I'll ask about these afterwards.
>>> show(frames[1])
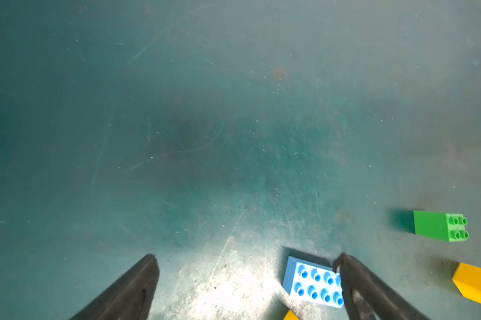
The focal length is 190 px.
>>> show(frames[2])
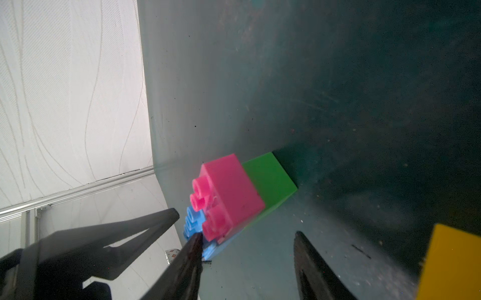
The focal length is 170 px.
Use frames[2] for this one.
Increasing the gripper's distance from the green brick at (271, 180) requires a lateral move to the left.
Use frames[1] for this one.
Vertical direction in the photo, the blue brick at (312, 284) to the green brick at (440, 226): up.
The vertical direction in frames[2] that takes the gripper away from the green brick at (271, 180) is down.
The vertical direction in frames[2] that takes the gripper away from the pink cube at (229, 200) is down.
